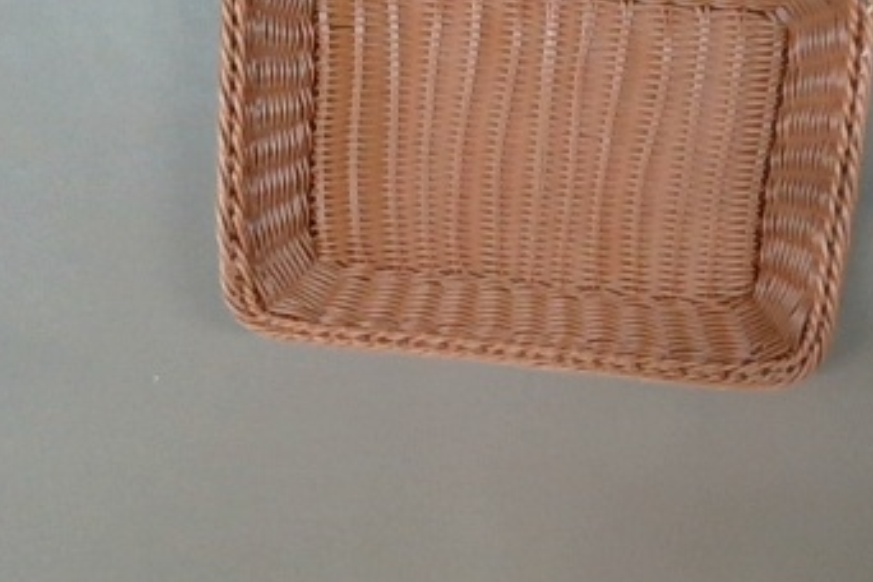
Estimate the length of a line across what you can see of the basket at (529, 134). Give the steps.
Real size ≈ 34.3 cm
Edge pixels: (222, 102), (856, 169)
Size in pixels = √((856 - 222)² + (169 - 102)²) = 638 px
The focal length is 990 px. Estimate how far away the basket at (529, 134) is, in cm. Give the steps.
Distance from the camera = focal length · real size / size in pixels = 990 · 34.3 / 638 = 53.2 cm
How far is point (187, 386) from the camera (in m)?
0.630
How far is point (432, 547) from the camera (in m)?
0.650
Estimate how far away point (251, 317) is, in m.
0.555
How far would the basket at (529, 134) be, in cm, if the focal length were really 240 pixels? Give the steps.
Distance from the camera = focal length · real size / size in pixels = 240 · 34.3 / 638 = 12.9 cm
